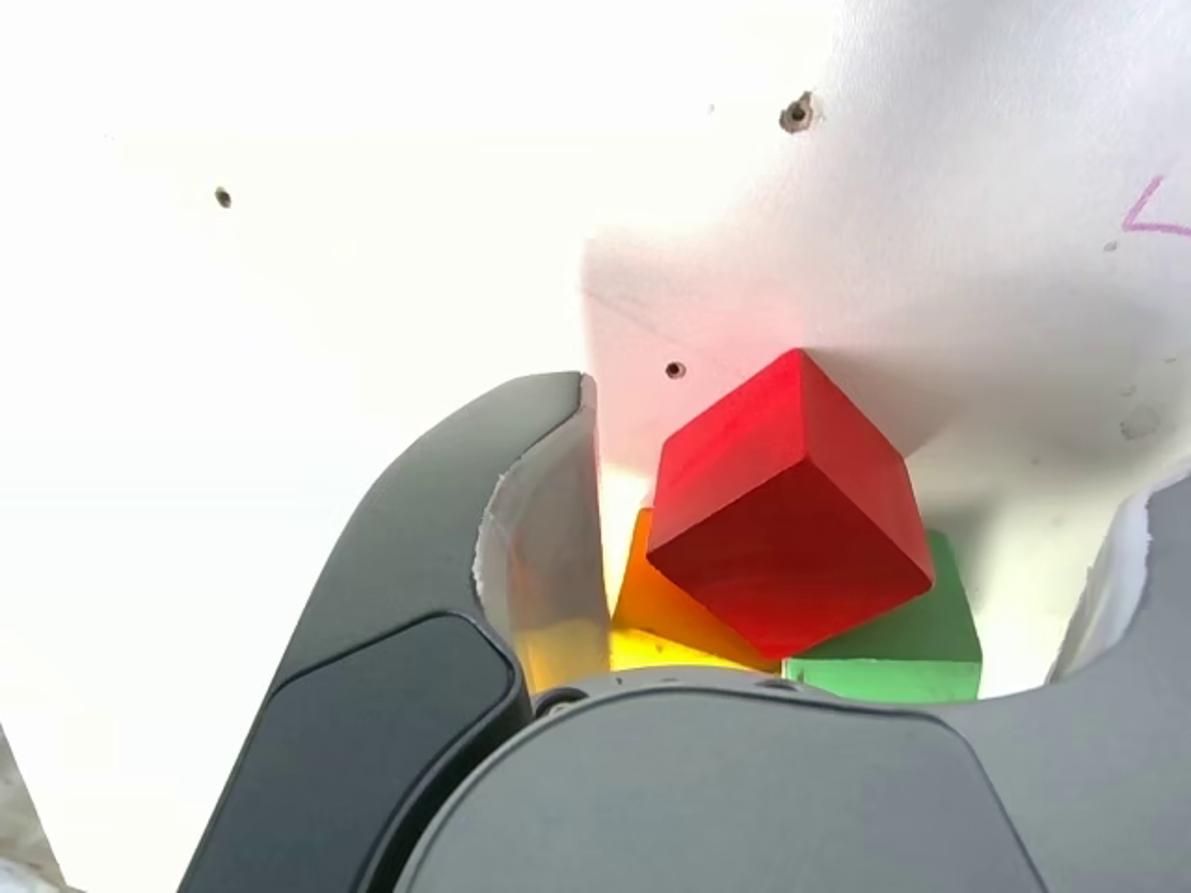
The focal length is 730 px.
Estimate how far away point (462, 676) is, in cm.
6.7
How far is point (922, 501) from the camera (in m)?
0.172
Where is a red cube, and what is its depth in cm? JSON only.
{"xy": [788, 525], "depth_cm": 13.3}
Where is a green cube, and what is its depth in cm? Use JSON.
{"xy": [916, 655], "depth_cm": 14.7}
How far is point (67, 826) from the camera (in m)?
0.414
